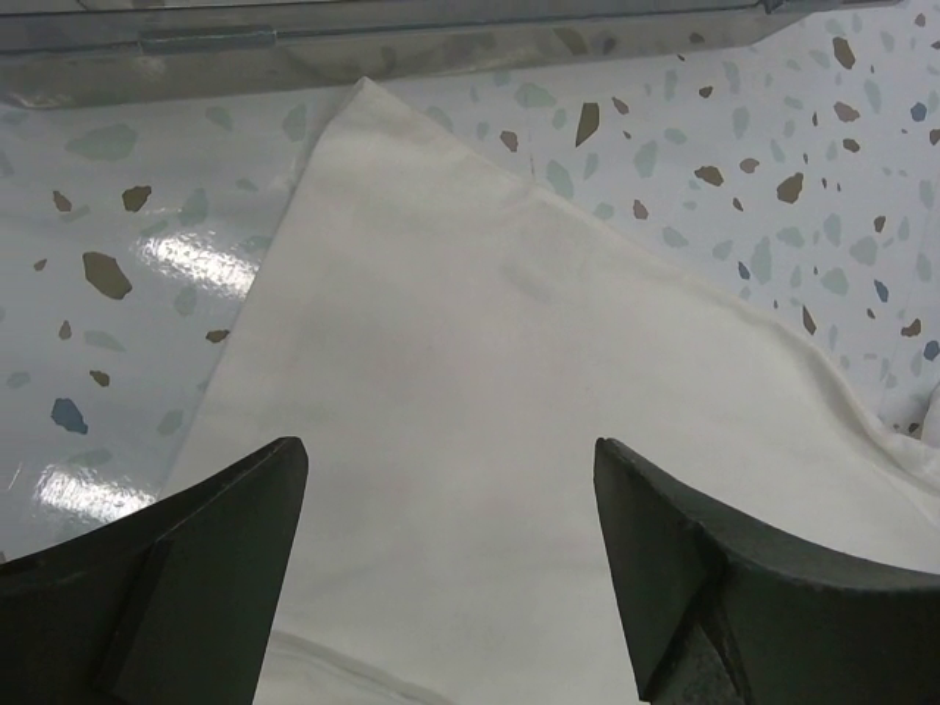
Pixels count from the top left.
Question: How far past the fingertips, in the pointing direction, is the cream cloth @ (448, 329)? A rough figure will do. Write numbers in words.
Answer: Four inches

